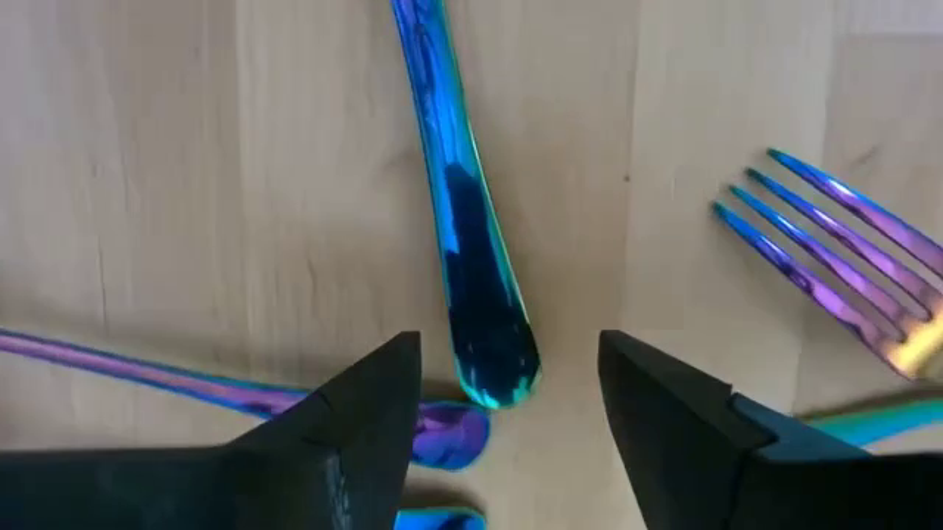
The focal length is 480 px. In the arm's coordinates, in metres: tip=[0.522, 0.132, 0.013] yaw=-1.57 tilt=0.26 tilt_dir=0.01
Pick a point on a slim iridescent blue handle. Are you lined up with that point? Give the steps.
Slim iridescent blue handle: at (469, 256)
Going straight down, the gripper lands at: (519, 350)
Gap right in the image ≈ -0.012 m
Gap up in the image ≈ 0.022 m
Image right, in the arm's axes = (cos(yaw), sin(yaw)) = (cos(-1.57), sin(-1.57)) = (0.001, -1.000)
Image up, in the arm's axes = (-sin(yaw), cos(yaw)) = (1.000, 0.001)
Move = gap right · image right + gap up · image up = -0.012 · (0.001, -1.000) + 0.022 · (1.000, 0.001) = (0.022, 0.012) m
Goal = tip + move = (0.522, 0.132) + (0.022, 0.012) = (0.544, 0.144) m
Distance to move = √(0.022² + 0.012²) = 0.025 m
Lined up (within 0.02 m)? 0.025 ≥ 0.02, so no
